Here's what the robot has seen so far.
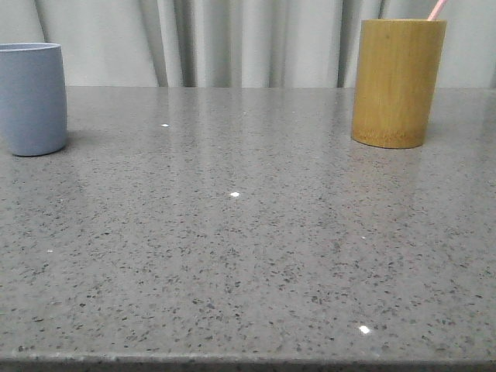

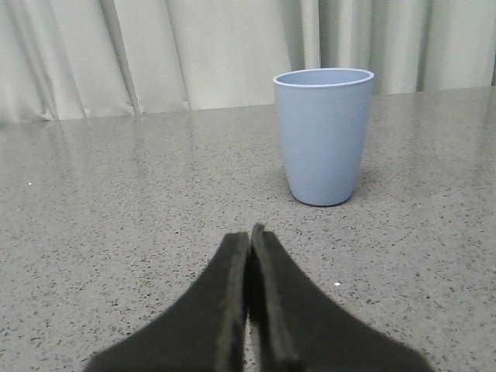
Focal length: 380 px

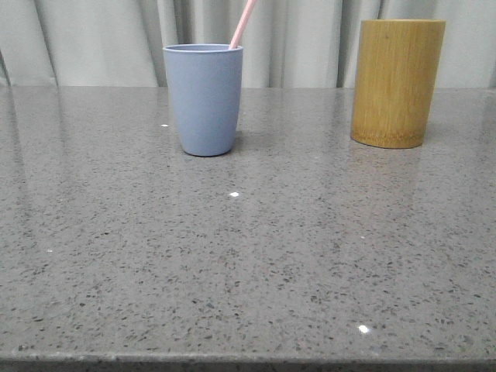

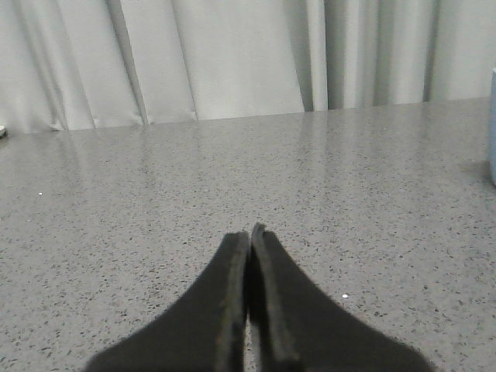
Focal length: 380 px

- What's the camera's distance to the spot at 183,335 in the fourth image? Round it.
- Approximately 6 cm.
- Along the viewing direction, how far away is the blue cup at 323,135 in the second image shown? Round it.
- Approximately 29 cm.
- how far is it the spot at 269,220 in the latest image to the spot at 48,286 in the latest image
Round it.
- Approximately 17 cm.
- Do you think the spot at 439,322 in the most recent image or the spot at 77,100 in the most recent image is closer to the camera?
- The spot at 439,322 in the most recent image.
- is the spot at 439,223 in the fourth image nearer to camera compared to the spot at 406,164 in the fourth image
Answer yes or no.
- Yes.
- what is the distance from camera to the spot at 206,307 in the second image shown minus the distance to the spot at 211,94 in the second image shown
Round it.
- Approximately -60 cm.
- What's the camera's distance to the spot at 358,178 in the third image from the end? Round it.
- Approximately 37 cm.
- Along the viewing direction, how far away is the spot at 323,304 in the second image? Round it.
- Approximately 8 cm.
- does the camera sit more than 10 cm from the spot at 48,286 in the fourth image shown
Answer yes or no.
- Yes.
